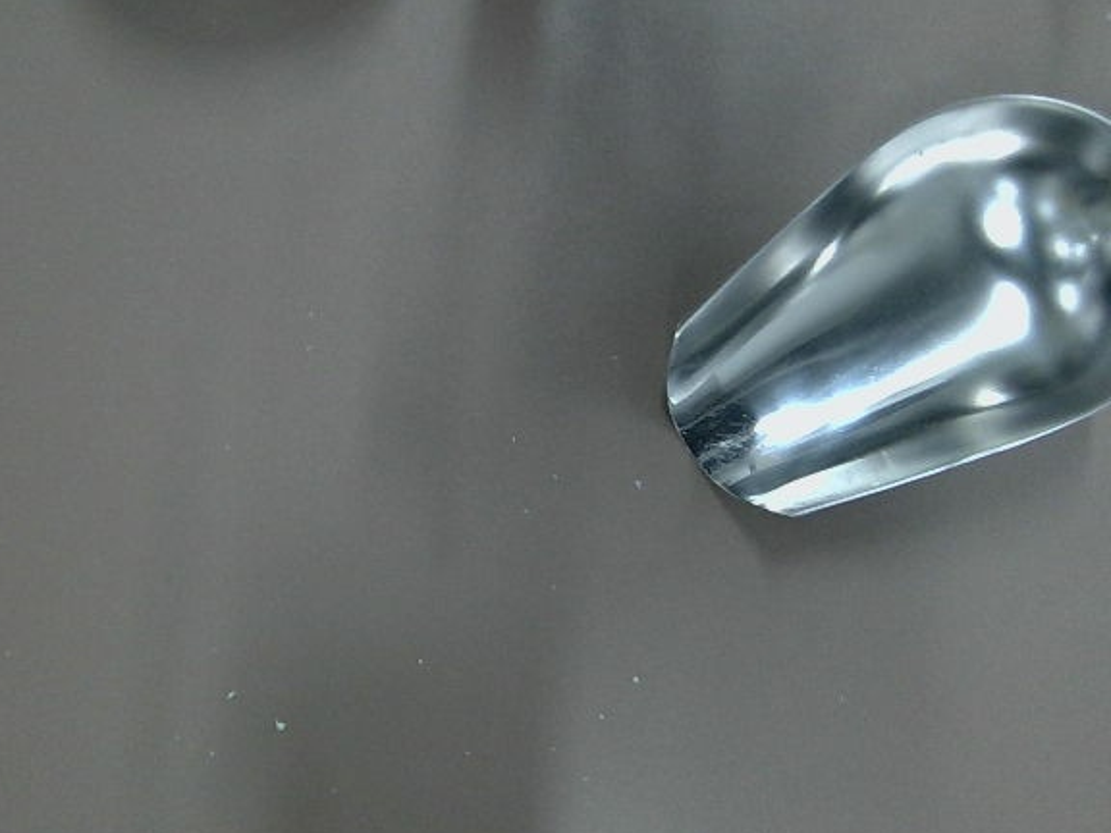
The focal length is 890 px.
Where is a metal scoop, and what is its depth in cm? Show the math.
Pixel: (915, 330)
Edges: (856, 165), (955, 464)
Apparent size = sqrt((955 - 856)^2 + (464 - 165)^2) = 315 px
True size: about 9.7 cm
Distance from the camera = focal length * true size / apparent size = 890 * 9.7 / 315 = 27.4 cm
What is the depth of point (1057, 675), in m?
0.28
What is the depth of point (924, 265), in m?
0.27
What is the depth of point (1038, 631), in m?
0.28
